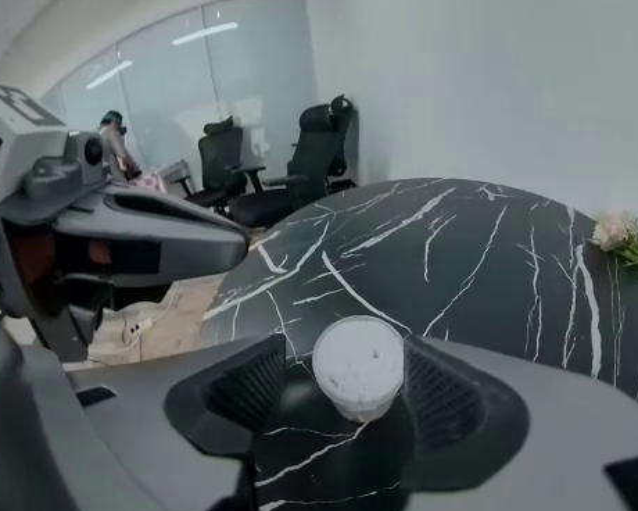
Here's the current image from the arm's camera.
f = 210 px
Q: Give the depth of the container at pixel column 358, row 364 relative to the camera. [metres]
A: about 0.120 metres
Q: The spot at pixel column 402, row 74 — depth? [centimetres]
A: about 84.8 centimetres
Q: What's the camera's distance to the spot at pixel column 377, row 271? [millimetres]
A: about 284 millimetres
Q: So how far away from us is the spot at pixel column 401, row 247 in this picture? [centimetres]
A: about 31.5 centimetres
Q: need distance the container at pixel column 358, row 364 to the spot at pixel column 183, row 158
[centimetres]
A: about 290.5 centimetres
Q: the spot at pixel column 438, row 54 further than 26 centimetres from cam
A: yes
